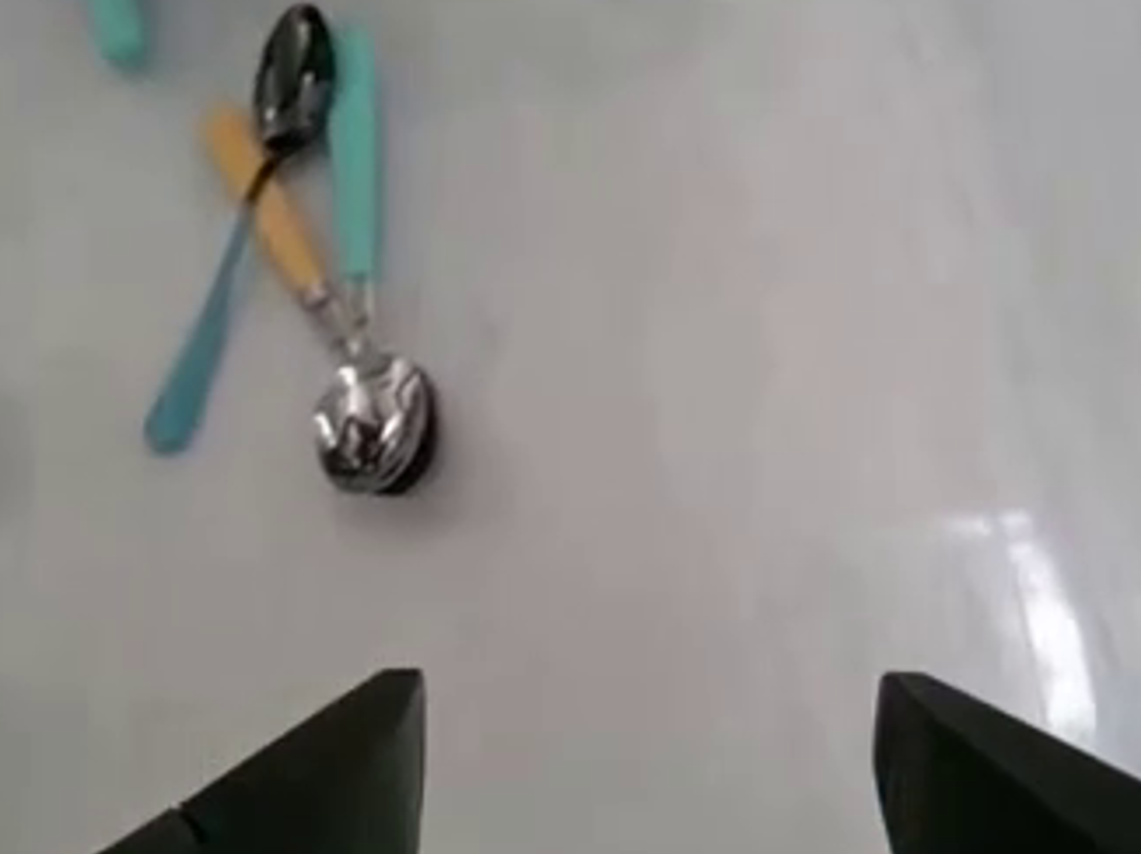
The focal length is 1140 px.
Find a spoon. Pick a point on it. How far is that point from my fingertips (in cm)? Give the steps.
Where the fingertips would meet: at (657, 722), depth ~ 10.9 cm
Spoon: at (299, 47), depth ~ 41.5 cm
Ahead = object depth - fingertip depth = 41.5 - 10.9 = 30.6 cm
Right of the fingertips ~ -10.2 cm
Down from the fingertips ~ -19.6 cm
Distance = sqrt(ahead**2 + right**2 + down**2) = sqrt(30.6**2 + (-10.2)**2 + (-19.6)**2) = 37.7 cm
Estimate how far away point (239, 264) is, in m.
0.423
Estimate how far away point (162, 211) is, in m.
0.437
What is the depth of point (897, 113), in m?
0.386
